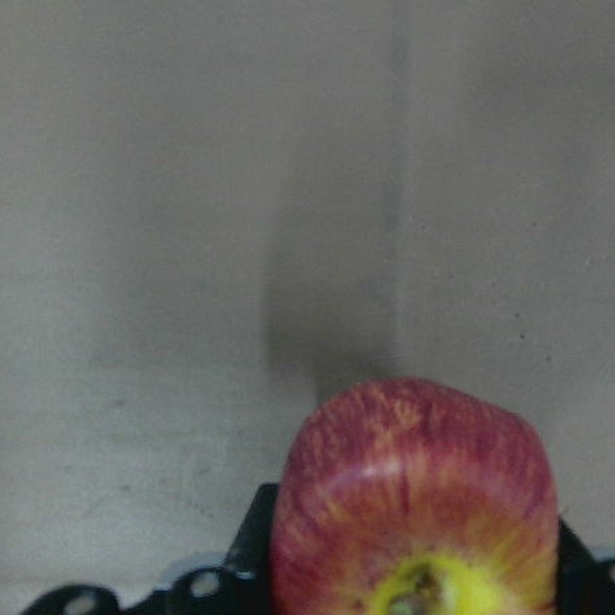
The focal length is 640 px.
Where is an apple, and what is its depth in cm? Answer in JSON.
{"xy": [416, 508], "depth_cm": 11.1}
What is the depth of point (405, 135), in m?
0.17
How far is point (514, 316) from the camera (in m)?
0.18
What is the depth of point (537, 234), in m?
0.18
